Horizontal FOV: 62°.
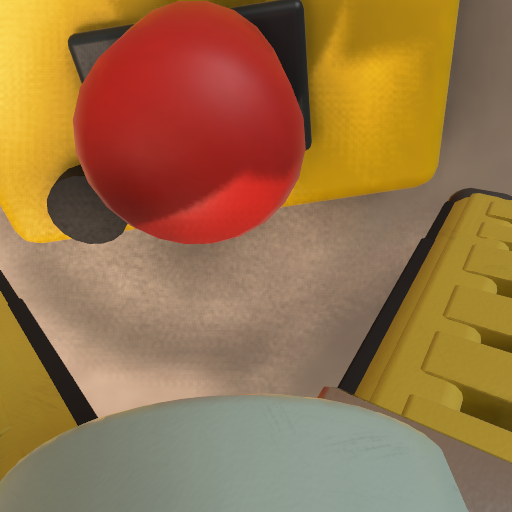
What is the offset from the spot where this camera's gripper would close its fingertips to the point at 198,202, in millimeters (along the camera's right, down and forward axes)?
(-9, -20, 6)

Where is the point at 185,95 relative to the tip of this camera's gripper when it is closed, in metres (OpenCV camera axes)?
(-0.010, -0.045, -0.009)

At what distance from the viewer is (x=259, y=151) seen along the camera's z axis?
11.9cm

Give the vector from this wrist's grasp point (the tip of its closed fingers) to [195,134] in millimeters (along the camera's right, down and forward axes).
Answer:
(-8, -36, -6)

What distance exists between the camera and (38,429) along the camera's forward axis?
66mm

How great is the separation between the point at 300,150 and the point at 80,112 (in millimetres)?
64

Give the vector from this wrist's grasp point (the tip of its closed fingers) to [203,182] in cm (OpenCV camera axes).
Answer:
(-0.7, -2.5, 0.2)

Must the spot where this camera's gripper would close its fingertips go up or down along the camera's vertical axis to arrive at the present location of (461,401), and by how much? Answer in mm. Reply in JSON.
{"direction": "down", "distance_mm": 17}

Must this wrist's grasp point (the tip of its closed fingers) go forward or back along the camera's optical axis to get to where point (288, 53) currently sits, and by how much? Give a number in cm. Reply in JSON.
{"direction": "forward", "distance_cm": 4.7}

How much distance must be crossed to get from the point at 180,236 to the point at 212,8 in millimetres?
76

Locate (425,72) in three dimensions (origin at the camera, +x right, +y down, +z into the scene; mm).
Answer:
(71, -77, 180)

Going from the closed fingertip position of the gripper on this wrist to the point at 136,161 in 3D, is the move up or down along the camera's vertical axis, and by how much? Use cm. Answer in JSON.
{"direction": "up", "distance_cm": 3.0}

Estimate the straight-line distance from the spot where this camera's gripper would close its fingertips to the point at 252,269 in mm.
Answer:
176

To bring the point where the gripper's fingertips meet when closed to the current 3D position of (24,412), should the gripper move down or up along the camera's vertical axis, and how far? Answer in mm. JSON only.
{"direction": "down", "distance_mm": 21}

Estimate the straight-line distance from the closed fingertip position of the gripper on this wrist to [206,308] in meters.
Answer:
0.199

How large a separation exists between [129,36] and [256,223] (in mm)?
63

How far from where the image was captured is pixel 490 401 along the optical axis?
0.060 m

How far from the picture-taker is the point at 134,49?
109 millimetres

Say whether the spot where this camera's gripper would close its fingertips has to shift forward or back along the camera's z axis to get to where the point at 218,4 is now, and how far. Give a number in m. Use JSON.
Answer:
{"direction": "forward", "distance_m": 0.042}

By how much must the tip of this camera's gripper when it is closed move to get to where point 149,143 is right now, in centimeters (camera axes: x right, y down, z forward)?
(-2.1, -3.4, -0.4)
